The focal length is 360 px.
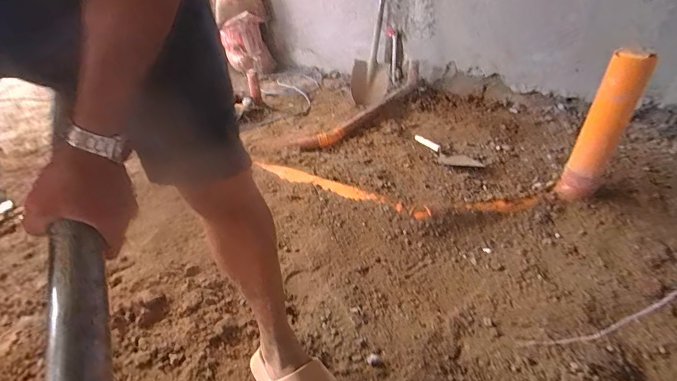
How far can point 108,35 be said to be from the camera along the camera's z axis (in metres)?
0.336

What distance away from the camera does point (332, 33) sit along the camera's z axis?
2464mm

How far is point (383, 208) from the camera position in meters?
1.196

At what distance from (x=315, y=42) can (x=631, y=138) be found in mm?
1985

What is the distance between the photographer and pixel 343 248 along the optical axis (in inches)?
42.02

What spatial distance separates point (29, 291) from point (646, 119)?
247.2cm

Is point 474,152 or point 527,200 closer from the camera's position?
point 527,200

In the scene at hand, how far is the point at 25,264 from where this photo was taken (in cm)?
100.2

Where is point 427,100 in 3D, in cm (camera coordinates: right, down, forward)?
(51.2, -51.5, 206.4)

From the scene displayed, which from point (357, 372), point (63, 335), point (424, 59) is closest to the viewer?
point (63, 335)

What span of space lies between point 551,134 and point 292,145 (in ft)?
3.975

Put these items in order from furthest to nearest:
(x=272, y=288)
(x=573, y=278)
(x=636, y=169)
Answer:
(x=636, y=169)
(x=573, y=278)
(x=272, y=288)

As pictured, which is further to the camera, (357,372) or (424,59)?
(424,59)

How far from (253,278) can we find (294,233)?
21.64 inches

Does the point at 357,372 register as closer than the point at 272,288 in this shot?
No

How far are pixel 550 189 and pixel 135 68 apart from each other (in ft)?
4.359

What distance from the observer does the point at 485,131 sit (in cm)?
173.8

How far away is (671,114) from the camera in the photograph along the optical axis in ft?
5.613

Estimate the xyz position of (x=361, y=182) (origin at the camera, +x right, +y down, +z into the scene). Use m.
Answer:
(0.089, -0.029, 1.387)

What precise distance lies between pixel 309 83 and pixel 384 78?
0.592 m

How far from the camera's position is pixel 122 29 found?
0.337 meters

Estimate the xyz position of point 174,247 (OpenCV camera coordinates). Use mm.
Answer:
(-490, 169, 1083)

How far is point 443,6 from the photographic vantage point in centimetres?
200.6
